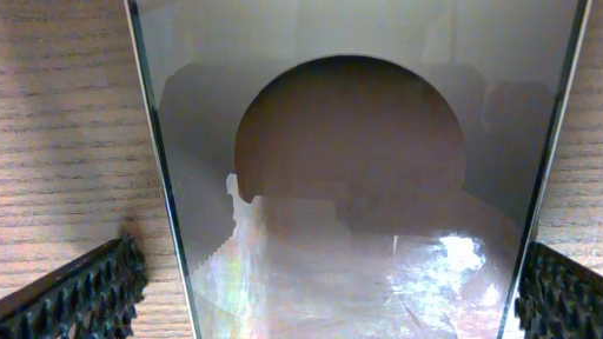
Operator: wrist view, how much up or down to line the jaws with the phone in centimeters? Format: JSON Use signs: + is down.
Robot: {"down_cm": -5.5}
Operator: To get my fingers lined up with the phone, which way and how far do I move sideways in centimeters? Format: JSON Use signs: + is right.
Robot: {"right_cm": 0.4}
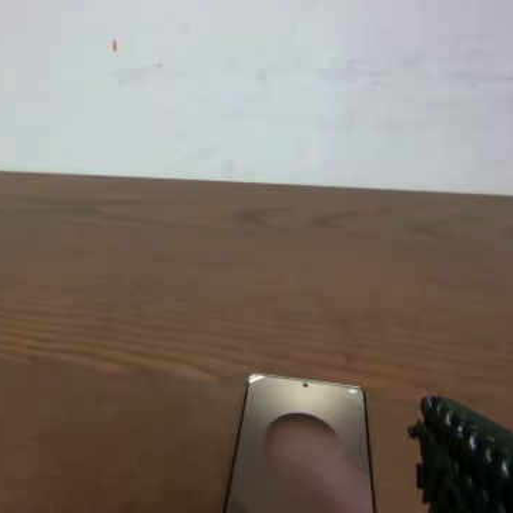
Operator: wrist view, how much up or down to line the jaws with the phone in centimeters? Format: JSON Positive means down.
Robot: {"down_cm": 15.0}
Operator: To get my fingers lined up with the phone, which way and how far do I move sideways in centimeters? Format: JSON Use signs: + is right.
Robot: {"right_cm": 5.6}
